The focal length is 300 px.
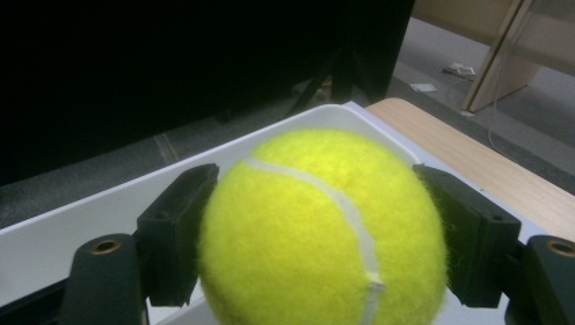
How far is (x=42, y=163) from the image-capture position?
1.036 metres

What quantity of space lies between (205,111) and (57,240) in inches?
45.49

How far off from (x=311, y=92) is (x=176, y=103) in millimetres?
587

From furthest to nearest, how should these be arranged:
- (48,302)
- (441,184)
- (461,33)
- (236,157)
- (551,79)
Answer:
(551,79), (461,33), (236,157), (441,184), (48,302)

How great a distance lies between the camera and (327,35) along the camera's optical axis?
1.327 meters

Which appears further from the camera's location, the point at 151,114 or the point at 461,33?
the point at 461,33

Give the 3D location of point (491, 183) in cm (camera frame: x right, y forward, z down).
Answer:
(23.4, 33.5, 2.4)

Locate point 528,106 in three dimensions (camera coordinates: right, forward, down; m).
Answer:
(1.261, 1.528, -0.293)

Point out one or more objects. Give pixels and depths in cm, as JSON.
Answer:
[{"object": "ball", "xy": [319, 229], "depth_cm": 4.8}]

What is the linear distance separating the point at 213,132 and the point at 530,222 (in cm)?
124.3

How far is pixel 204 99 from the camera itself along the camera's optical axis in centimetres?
123.3

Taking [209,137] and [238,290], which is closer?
[238,290]

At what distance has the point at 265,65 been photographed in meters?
1.279

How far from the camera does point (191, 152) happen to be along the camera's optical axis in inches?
49.83

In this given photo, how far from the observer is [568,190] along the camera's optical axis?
1134 millimetres

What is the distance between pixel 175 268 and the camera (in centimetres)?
6.5

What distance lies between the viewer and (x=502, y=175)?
1.127 feet

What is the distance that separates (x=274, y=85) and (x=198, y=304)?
1.329 metres
